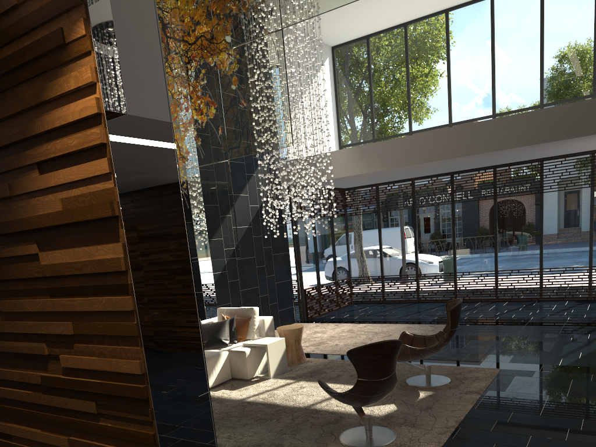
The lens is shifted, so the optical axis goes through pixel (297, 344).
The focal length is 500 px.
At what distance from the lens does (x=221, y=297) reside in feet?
28.3

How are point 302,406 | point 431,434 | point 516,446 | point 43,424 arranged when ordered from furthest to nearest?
1. point 302,406
2. point 431,434
3. point 516,446
4. point 43,424

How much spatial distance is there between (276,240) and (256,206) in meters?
0.84

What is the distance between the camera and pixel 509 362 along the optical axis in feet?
20.3

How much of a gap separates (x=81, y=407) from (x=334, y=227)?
10380 mm

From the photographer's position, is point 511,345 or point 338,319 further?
point 338,319

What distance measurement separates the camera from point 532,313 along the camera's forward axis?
29.9 feet

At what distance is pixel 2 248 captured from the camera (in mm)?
2143

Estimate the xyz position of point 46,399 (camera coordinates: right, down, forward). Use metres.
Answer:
(-1.11, 0.25, 2.22)

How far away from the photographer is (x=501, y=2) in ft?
31.4

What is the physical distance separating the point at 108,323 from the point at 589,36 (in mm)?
10702

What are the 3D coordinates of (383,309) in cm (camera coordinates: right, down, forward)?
(191, -76, 1122)

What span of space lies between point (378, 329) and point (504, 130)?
378cm

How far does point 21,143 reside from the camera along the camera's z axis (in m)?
1.92

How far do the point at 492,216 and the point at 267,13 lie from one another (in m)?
9.01

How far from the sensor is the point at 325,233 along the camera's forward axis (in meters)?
11.5

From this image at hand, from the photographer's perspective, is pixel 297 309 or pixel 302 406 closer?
pixel 302 406

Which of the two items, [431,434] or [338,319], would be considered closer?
[431,434]

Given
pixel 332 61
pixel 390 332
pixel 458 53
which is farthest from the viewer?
pixel 332 61

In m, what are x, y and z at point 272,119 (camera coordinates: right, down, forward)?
(-0.14, -1.21, 2.71)

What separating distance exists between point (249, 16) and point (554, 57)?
29.8 ft

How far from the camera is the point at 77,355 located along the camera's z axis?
2.03 metres

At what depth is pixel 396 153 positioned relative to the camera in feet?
29.4
